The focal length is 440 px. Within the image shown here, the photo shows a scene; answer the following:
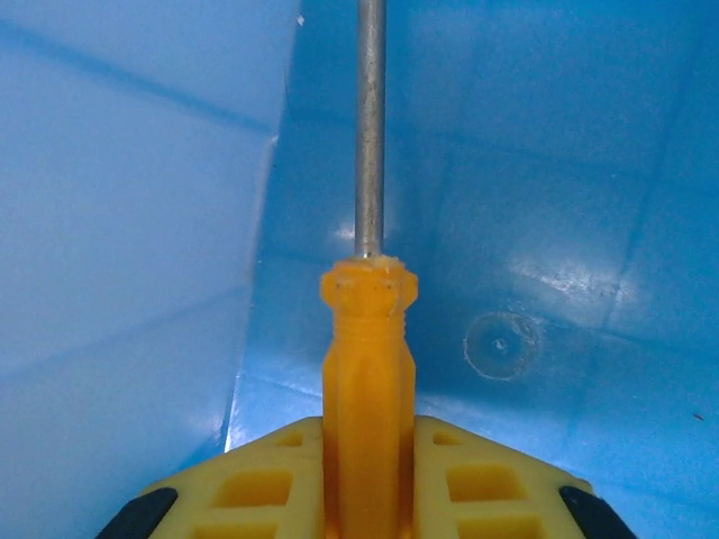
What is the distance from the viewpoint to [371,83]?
8.2cm

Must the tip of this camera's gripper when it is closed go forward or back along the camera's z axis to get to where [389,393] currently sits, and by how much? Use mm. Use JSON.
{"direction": "back", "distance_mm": 20}

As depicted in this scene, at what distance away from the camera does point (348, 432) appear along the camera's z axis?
7.4 cm

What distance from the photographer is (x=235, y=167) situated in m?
0.094

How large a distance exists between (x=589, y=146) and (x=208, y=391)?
0.337ft

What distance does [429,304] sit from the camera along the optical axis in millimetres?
105

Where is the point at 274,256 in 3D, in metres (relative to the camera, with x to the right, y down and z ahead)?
(-0.021, -0.004, 0.110)

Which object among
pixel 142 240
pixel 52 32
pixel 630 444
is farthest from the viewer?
pixel 630 444

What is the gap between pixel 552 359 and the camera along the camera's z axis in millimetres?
101

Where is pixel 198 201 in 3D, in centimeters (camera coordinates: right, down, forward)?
(-3.1, -1.4, 8.6)

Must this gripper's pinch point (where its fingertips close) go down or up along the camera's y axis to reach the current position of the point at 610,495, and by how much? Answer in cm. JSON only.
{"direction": "down", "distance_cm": 1.7}

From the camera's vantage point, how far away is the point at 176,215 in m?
0.081

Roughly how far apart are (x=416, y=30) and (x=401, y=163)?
1.12 inches

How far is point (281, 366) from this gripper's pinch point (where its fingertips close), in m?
0.033

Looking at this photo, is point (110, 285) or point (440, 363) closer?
point (110, 285)

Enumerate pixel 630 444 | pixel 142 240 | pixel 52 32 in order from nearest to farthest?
pixel 52 32 < pixel 142 240 < pixel 630 444

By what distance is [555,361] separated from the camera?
0.101 metres

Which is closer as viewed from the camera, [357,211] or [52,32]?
[52,32]

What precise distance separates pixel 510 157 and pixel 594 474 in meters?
0.077

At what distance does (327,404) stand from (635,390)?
7.1 cm

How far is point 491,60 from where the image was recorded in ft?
0.307

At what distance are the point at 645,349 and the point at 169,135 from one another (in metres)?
0.106

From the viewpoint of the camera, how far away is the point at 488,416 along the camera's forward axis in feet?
0.350

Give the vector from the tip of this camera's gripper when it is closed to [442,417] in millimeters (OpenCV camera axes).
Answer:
(20, 0, 16)

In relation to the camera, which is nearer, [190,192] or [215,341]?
[190,192]

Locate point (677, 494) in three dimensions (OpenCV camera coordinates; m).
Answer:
(0.074, 0.051, 0.101)

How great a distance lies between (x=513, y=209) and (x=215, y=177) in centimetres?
6.4
